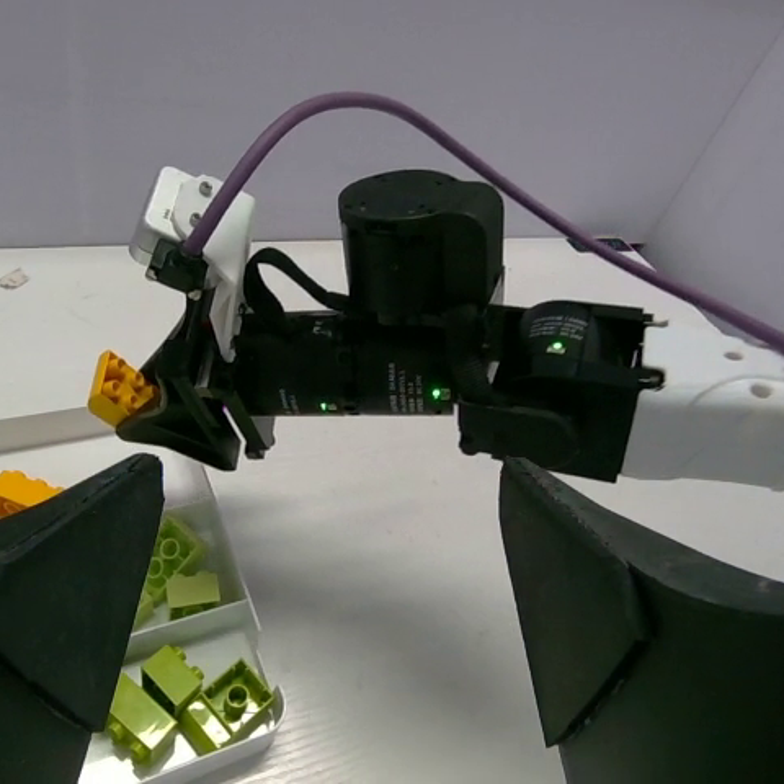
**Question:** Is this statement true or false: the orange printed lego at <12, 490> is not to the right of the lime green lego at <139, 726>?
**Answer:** True

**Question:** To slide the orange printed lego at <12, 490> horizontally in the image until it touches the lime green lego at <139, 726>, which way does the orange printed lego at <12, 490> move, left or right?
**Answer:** Right

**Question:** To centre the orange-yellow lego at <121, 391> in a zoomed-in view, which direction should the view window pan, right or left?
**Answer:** Left

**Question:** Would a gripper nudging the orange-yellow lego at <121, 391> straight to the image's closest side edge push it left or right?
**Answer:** Left

